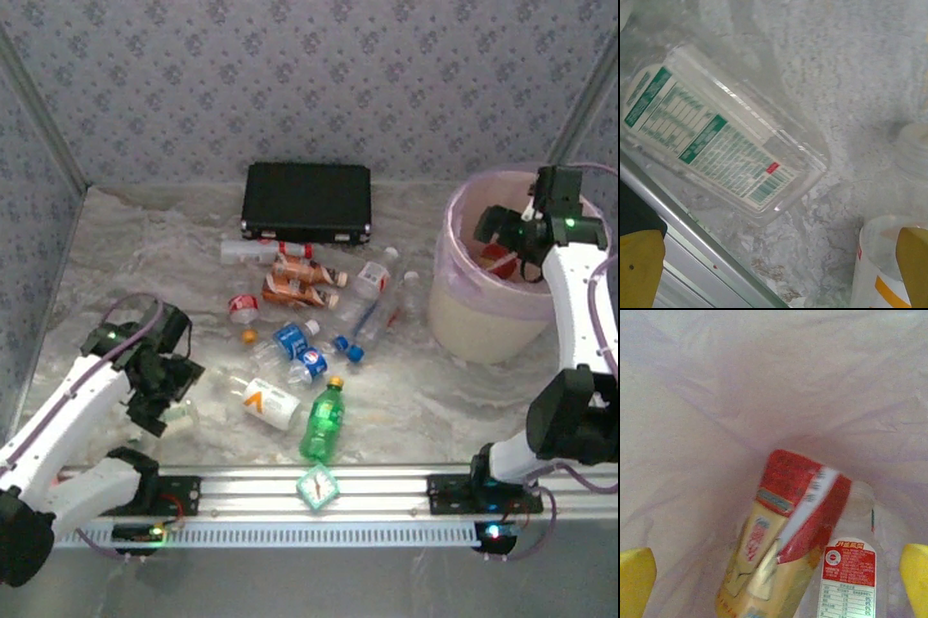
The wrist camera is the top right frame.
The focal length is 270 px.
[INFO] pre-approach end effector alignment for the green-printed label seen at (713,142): 27 mm left, 25 mm up.
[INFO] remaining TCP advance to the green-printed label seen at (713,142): 29 mm.
